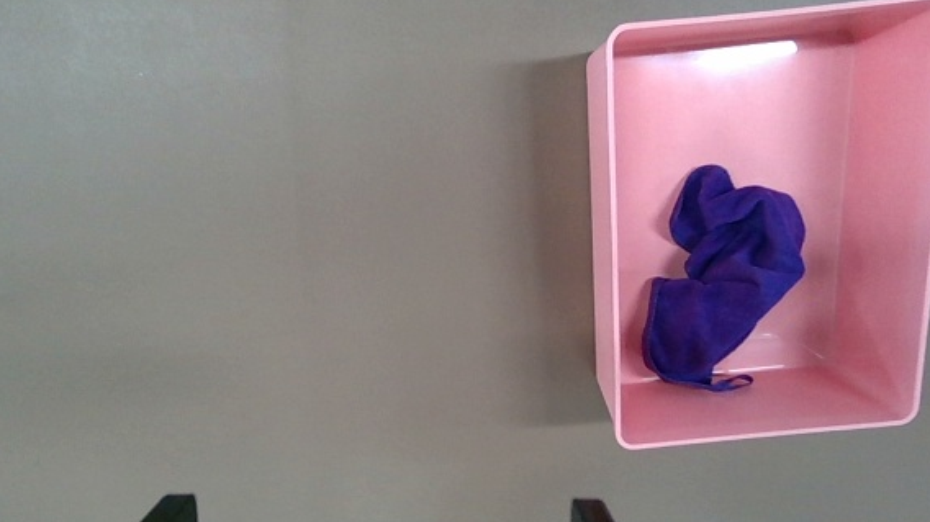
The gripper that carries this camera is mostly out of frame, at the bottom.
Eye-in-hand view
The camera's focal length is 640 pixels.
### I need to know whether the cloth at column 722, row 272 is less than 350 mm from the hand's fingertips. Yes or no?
no

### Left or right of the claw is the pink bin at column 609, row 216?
Right, no doubt.

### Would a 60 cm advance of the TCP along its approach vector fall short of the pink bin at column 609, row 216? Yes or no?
no

